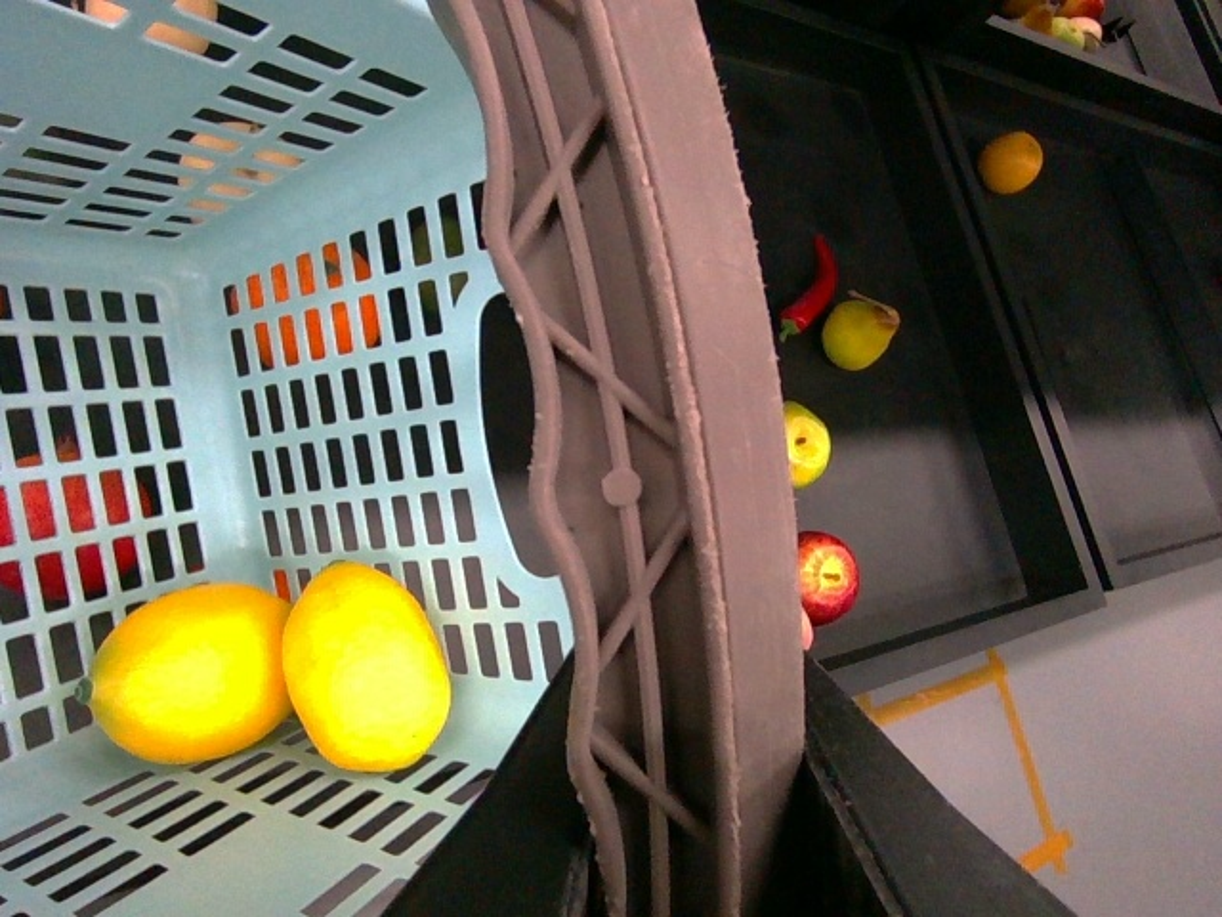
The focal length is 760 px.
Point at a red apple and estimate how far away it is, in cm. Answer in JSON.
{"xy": [829, 577], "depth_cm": 64.5}
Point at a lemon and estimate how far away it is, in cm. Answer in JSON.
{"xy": [184, 686], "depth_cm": 26.4}
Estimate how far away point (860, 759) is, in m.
0.070
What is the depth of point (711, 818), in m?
0.067
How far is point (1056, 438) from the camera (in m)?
0.878
